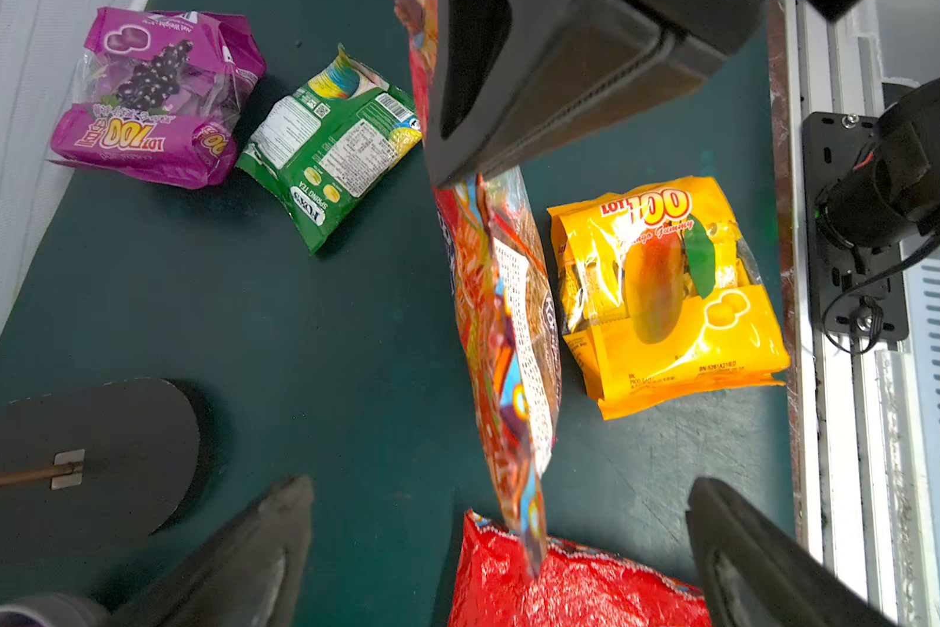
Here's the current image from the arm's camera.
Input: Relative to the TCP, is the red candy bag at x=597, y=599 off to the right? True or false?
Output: True.
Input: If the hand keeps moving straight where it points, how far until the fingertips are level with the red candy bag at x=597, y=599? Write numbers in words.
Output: Nine centimetres.
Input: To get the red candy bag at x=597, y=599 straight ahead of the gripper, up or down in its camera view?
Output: Down.
